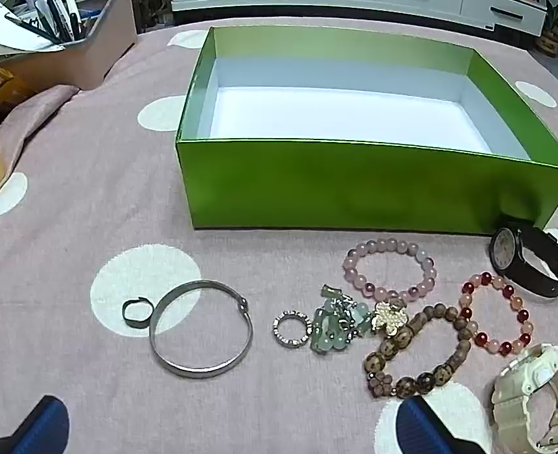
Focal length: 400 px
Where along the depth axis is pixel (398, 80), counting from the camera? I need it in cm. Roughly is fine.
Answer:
39 cm or so.
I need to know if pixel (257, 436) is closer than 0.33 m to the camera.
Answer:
Yes
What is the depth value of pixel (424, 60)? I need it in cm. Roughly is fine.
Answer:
Estimated at 38 cm.
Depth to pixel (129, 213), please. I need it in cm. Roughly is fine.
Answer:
28 cm.
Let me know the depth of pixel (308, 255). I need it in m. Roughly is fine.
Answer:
I'd estimate 0.26 m.
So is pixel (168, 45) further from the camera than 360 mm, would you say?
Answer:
Yes
